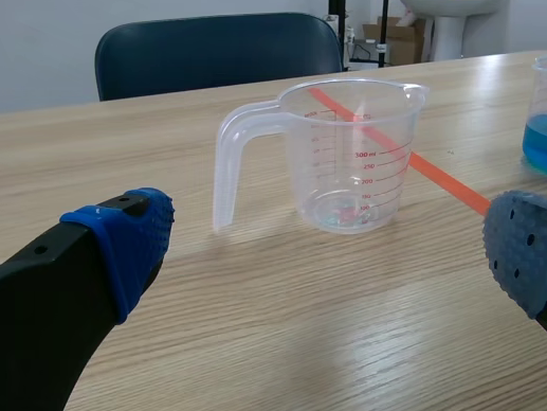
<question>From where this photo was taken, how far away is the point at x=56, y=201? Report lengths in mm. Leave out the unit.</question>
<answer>352</answer>
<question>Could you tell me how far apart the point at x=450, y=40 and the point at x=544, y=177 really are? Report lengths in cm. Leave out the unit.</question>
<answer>205.6</answer>
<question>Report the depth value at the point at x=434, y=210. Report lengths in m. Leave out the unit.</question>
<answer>0.313</answer>
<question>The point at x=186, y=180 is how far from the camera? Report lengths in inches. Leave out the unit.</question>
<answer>14.8</answer>
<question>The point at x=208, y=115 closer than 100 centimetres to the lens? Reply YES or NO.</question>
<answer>YES</answer>
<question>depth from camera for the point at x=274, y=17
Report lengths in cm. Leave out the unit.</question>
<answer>75.6</answer>
